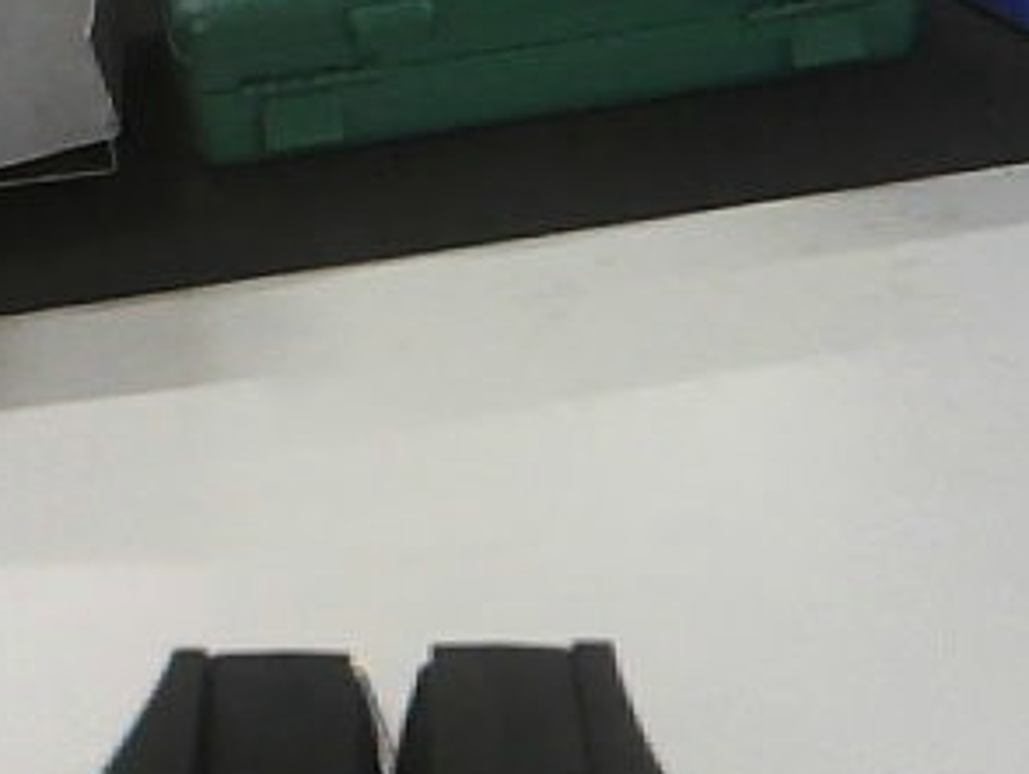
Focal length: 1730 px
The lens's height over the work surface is 30.5 cm.
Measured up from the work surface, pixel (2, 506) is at 0.0 cm.
